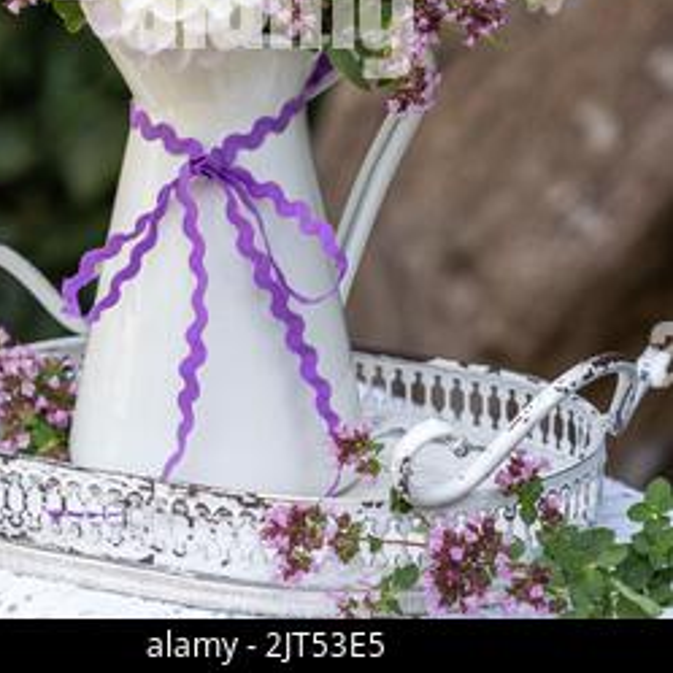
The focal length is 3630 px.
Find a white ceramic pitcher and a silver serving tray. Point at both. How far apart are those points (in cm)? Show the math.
White ceramic pitcher: at (239, 312), depth ≈ 182.1 cm
Silver serving tray: at (225, 522), depth ≈ 174.5 cm
Offset across the image ≈ 9.6 cm
Depth offset = 182.1 − 174.5 = 7.6 cm
Total distance = √(offset across the image² + depth offset²) = √(9.6² + 7.6²) = 12.2 cm
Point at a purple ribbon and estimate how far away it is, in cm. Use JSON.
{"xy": [247, 247], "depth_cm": 181.8}
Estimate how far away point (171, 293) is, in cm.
182.6
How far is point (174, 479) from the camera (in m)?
1.809
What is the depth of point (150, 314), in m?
1.829
